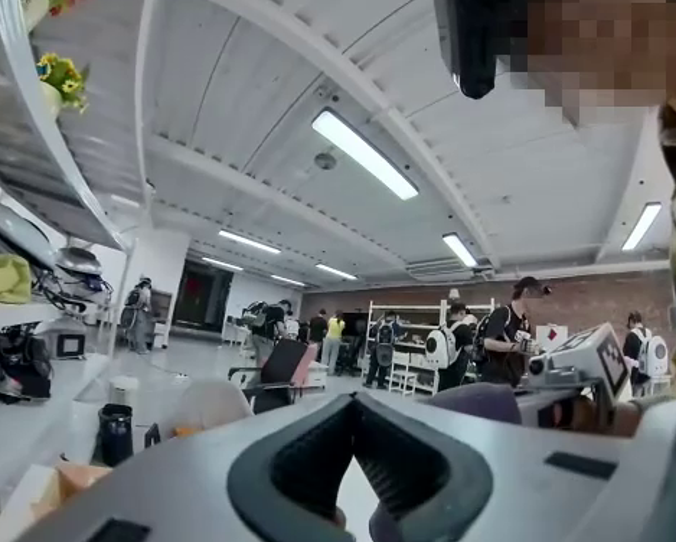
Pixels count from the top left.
Input: depth from camera for the spot at pixel <485, 160>
Report lengths in cm. Digits only.
Output: 183
Input: is the spot at pixel <186, 160> behind the spot at pixel <268, 190> depth-wise
Output: No
Input: Nearer to camera: the spot at pixel <225, 167>, or the spot at pixel <247, 120>?
Output: spot at pixel <247, 120>
Input: How far off is the spot at pixel <437, 100> from whoever took this picture? Report lengths in cm. Digits only.
Output: 140
